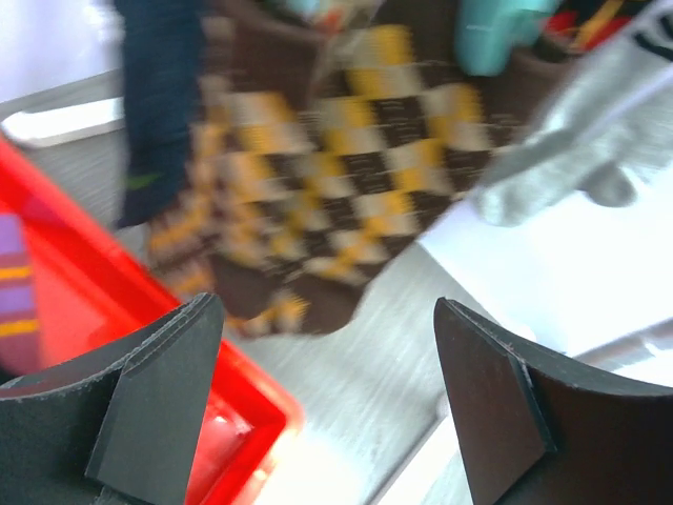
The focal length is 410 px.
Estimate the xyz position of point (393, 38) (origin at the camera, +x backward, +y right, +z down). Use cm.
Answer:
(-14.7, 2.0, -7.7)

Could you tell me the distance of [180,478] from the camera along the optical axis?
0.352 ft

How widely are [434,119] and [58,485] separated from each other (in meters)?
0.15

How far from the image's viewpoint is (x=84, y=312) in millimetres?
381

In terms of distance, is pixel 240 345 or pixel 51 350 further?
pixel 240 345

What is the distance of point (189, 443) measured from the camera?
0.374 ft

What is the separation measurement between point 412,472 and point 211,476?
0.21 meters

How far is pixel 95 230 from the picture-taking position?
347 mm

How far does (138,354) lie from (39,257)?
38.2 cm

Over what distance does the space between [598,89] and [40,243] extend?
0.56 metres

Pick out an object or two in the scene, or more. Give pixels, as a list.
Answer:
- brown-and-yellow argyle sock (358, 179)

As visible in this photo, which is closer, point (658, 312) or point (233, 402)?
point (233, 402)

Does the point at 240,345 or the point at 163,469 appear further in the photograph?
the point at 240,345

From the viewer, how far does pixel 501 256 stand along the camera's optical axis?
60.1cm

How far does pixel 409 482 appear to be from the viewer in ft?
1.40

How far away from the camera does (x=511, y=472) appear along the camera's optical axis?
0.09 metres

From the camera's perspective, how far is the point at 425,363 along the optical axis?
1.742ft

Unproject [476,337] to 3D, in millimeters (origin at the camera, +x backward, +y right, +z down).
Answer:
(-107, 36, 21)
